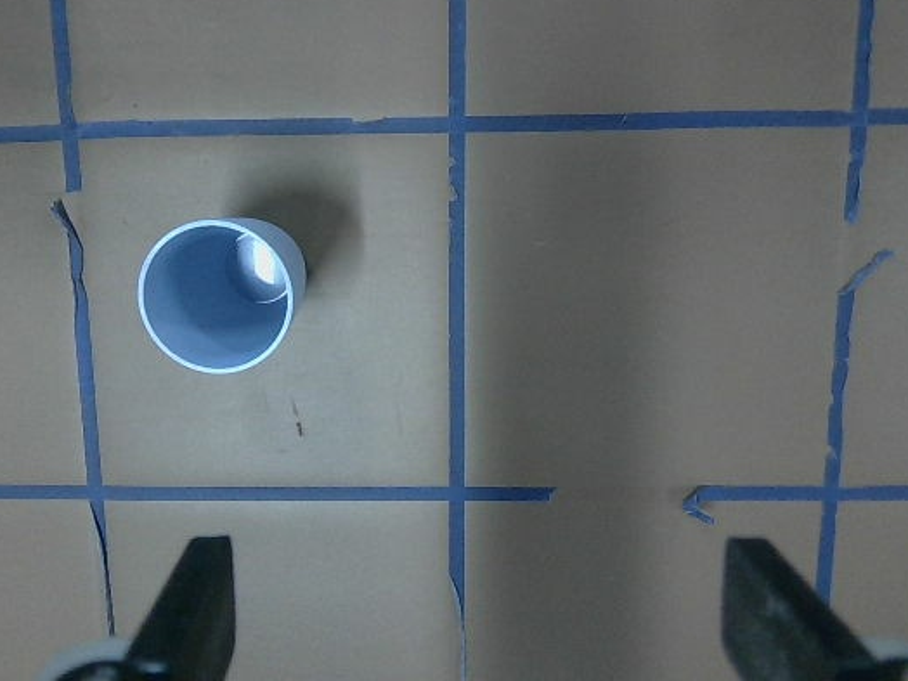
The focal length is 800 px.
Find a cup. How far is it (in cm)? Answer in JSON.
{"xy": [222, 281], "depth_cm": 49.9}
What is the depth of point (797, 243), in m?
0.490
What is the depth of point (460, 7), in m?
0.476
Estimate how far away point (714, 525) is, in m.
0.521
